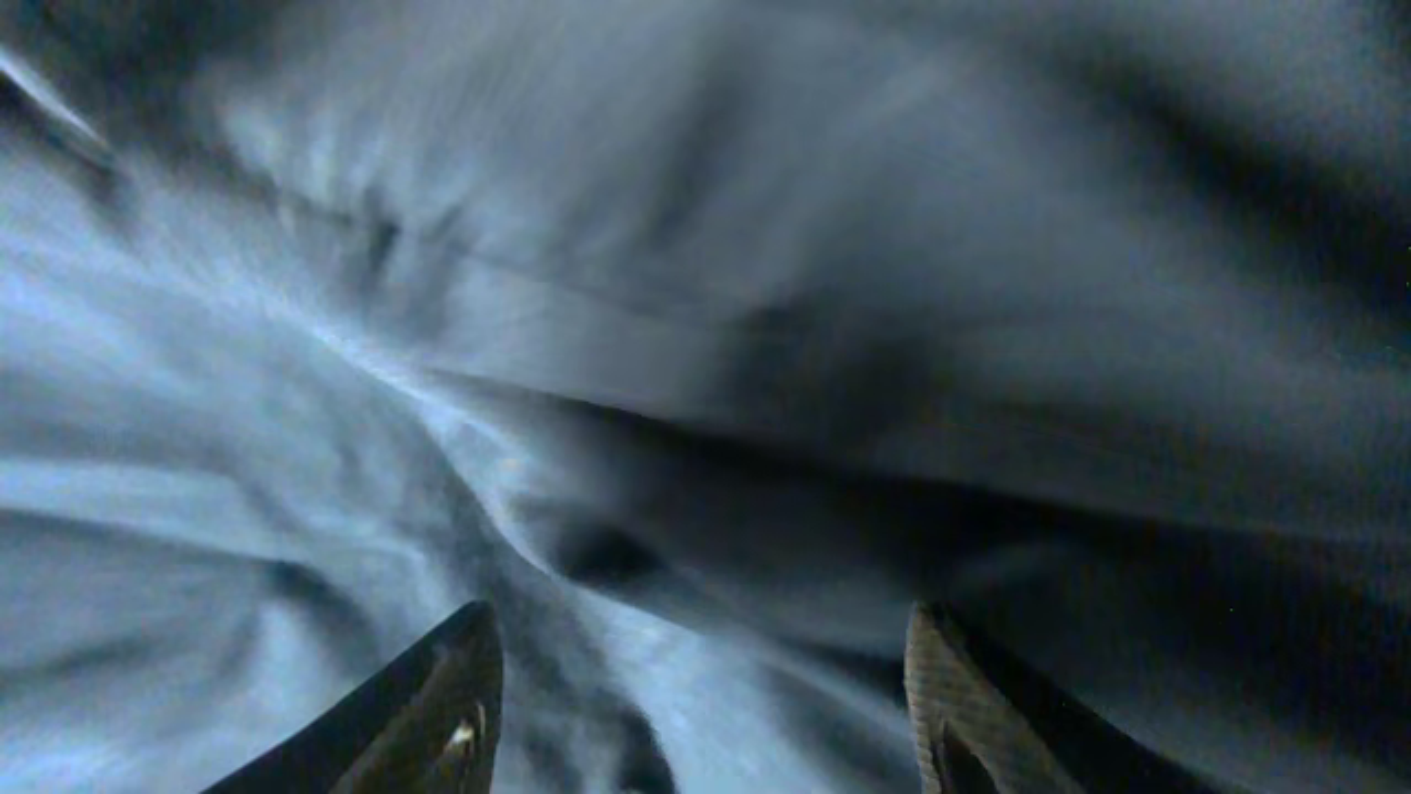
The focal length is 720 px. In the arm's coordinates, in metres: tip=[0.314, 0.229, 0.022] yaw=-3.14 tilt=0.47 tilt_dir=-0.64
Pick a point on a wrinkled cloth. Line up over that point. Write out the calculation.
Wrinkled cloth: at (660, 331)
Going straight down, the gripper lands at: (769, 569)
Error right in the image ≈ -0.021 m
Error up in the image ≈ 0.040 m
Image right, in the arm's axes = (cos(yaw), sin(yaw)) = (cos(-3.14), sin(-3.14)) = (-1.000, -0.002)
Image up, in the arm's axes = (-sin(yaw), cos(yaw)) = (0.002, -1.000)
Move = error right × image right + error up × image up = -0.021 × (-1.000, -0.002) + 0.040 × (0.002, -1.000) = (0.021, -0.040) m
Goal = tip + move = (0.314, 0.229) + (0.021, -0.040) = (0.335, 0.189) m
Distance to move = √(0.021² + (-0.040)²) = 0.045 m
Lined up already (within 0.02 m)? 0.045 ≥ 0.02, so no
